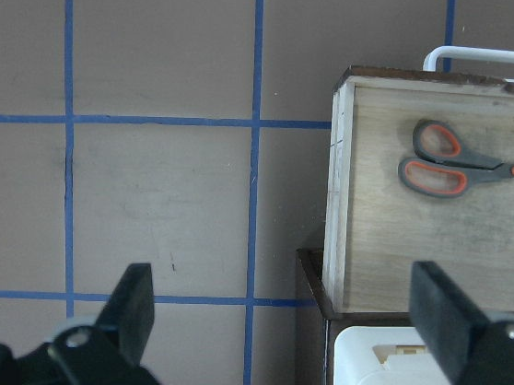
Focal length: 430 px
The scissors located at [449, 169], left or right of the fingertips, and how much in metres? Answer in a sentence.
The off-center distance of the scissors located at [449, 169] from the gripper centerline is 0.181 m right.
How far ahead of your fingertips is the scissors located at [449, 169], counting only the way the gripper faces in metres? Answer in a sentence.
Counting only the direction the gripper points, the scissors located at [449, 169] are ahead of the jaw tips by 0.276 m.
